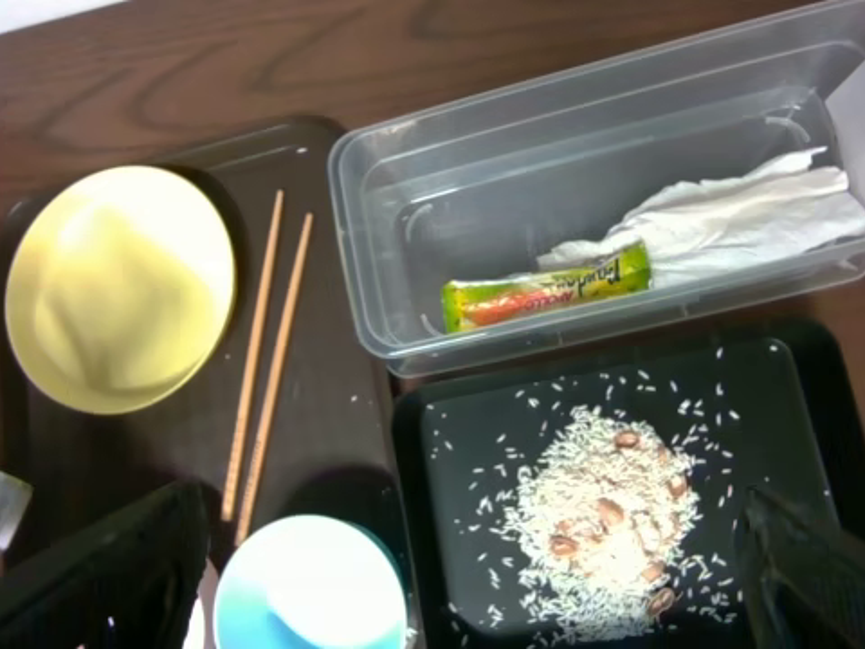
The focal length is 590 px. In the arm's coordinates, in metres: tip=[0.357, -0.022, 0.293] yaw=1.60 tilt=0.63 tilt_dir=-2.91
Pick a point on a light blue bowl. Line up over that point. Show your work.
Light blue bowl: pixel (310, 594)
Where the gripper would land: (531, 458)
Gap right in the picture ≈ -0.145 m
Gap up in the picture ≈ -0.089 m
Picture right, in the arm's axes = (cos(yaw), sin(yaw)) = (cos(1.60), sin(1.60)) = (-0.029, 1.000)
Picture up, in the arm's axes = (-sin(yaw), cos(yaw)) = (-1.000, -0.029)
Move = gap right × picture right + gap up × picture up = -0.145 × (-0.029, 1.000) + (-0.089) × (-1.000, -0.029) = (0.093, -0.142) m
Target = tip + move = (0.357, -0.022) + (0.093, -0.142) = (0.450, -0.164) m
Distance to move = √(0.093² + (-0.142)²) = 0.170 m
Lined up already (within 0.02 m)? 0.170 ≥ 0.02, so no
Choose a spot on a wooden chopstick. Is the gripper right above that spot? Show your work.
Wooden chopstick: pixel (307, 233)
Where the gripper would land: (531, 458)
Gap right in the picture ≈ -0.160 m
Gap up in the picture ≈ 0.159 m
Picture right, in the arm's axes = (cos(yaw), sin(yaw)) = (cos(1.60), sin(1.60)) = (-0.029, 1.000)
Picture up, in the arm's axes = (-sin(yaw), cos(yaw)) = (-1.000, -0.029)
Move = gap right × picture right + gap up × picture up = -0.160 × (-0.029, 1.000) + 0.159 × (-1.000, -0.029) = (-0.154, -0.165) m
Target = tip + move = (0.357, -0.022) + (-0.154, -0.165) = (0.203, -0.187) m
Distance to move = √((-0.154)² + (-0.165)²) = 0.226 m
Lined up (within 0.02 m)? 0.226 ≥ 0.02, so no
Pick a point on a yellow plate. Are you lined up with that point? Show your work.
Yellow plate: pixel (121, 276)
Where the gripper would land: (531, 458)
Gap right in the picture ≈ -0.310 m
Gap up in the picture ≈ 0.132 m
Picture right, in the arm's axes = (cos(yaw), sin(yaw)) = (cos(1.60), sin(1.60)) = (-0.029, 1.000)
Picture up, in the arm's axes = (-sin(yaw), cos(yaw)) = (-1.000, -0.029)
Move = gap right × picture right + gap up × picture up = -0.310 × (-0.029, 1.000) + 0.132 × (-1.000, -0.029) = (-0.123, -0.314) m
Target = tip + move = (0.357, -0.022) + (-0.123, -0.314) = (0.234, -0.336) m
Distance to move = √((-0.123)² + (-0.314)²) = 0.337 m
Lined up (within 0.02 m)? 0.337 ≥ 0.02, so no
